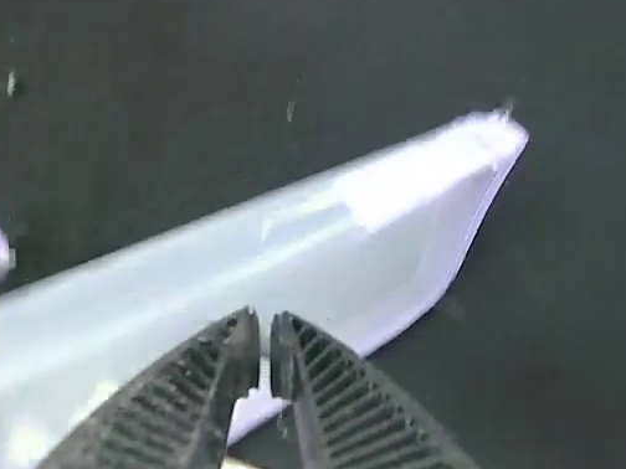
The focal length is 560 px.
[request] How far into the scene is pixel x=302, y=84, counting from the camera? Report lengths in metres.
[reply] Roughly 0.295 m from the viewpoint.
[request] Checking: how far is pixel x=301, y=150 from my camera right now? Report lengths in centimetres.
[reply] 29.4 cm, roughly.
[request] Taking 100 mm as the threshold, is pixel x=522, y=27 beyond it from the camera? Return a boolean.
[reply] True
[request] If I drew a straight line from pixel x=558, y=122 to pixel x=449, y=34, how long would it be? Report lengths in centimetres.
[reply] About 7.7 cm apart.
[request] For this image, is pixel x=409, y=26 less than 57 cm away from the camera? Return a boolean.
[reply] True
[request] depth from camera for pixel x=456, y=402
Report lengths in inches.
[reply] 11.9 in or so.
